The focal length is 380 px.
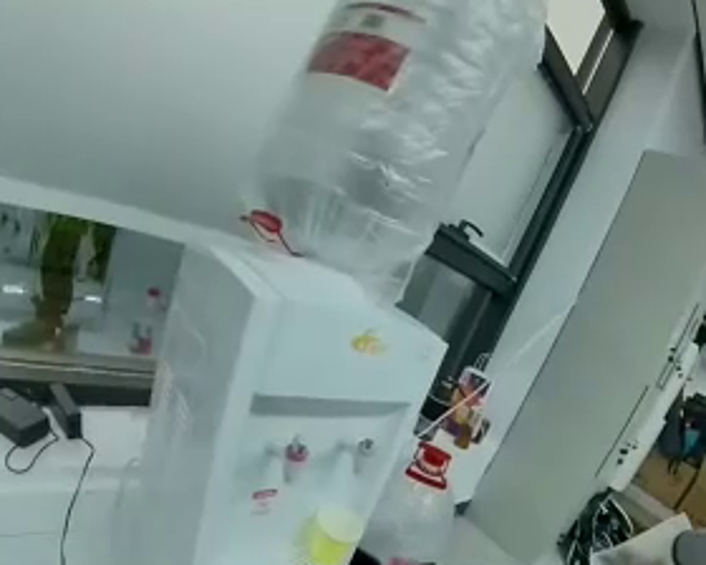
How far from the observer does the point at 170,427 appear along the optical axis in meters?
0.485

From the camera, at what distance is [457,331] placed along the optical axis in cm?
175.2

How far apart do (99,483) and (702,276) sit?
1880 millimetres

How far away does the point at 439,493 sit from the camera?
0.851 m

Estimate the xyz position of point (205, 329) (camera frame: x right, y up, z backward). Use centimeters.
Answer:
(-16.5, -4.7, -42.6)

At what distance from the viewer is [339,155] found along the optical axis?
432 mm

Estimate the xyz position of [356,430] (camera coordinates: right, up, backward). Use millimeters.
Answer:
(1, -206, -512)

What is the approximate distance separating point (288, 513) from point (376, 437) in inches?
6.72

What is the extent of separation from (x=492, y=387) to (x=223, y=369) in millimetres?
1382

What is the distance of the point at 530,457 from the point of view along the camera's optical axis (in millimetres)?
1345

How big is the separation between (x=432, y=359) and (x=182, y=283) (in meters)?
0.362

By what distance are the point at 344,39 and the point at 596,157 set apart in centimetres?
158.1

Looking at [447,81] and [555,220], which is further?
[555,220]

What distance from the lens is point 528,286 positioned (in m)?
1.607

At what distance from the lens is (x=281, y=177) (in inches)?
17.99

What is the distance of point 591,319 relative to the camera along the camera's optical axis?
4.420ft

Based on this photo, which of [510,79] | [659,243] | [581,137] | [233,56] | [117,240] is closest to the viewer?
[510,79]

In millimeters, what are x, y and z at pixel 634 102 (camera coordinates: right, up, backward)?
(1232, 926, -1480)

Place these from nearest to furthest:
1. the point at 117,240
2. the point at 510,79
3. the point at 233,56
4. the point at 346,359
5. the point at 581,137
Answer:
1. the point at 346,359
2. the point at 510,79
3. the point at 233,56
4. the point at 117,240
5. the point at 581,137

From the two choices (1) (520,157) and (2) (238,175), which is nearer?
(2) (238,175)

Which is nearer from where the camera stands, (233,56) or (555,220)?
(233,56)

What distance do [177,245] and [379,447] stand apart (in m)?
0.822

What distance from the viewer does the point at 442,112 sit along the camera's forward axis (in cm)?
44.3
